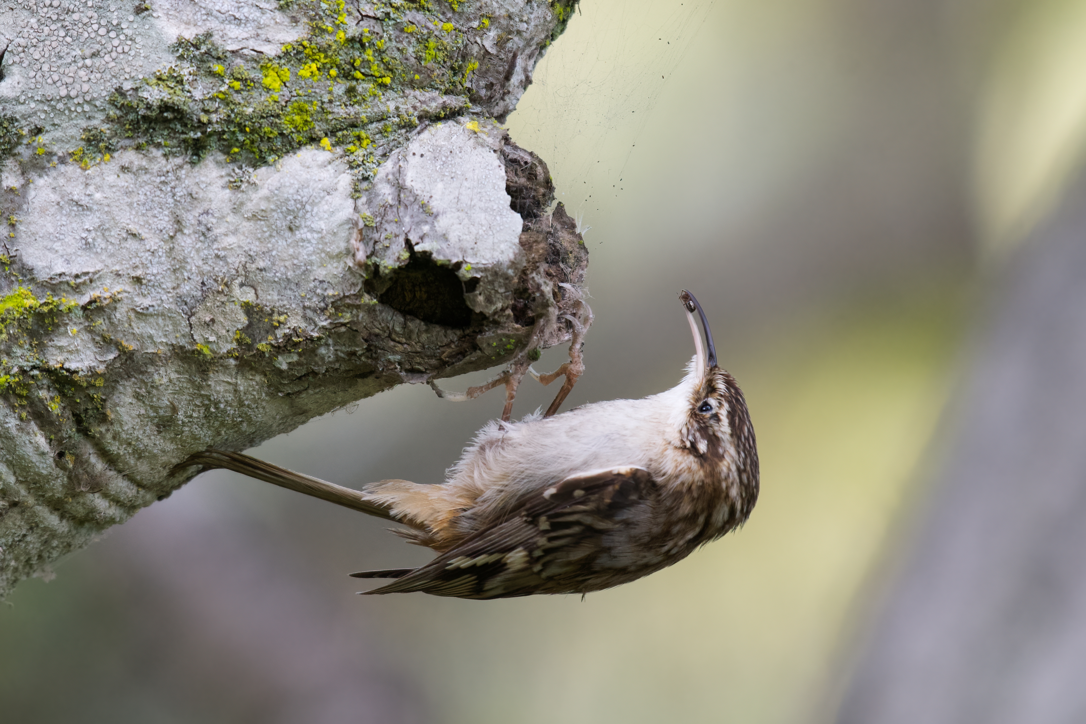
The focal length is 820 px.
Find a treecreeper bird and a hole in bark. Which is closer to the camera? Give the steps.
Treecreeper bird: pixel (566, 491), depth ≈ 17.3 cm
Hole in bark: pixel (428, 292), depth ≈ 14.5 cm
Compare the depths: 14.5 < 17.3
Closer: hole in bark
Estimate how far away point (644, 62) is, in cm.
18.5
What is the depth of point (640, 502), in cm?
17.3
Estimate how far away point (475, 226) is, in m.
0.136
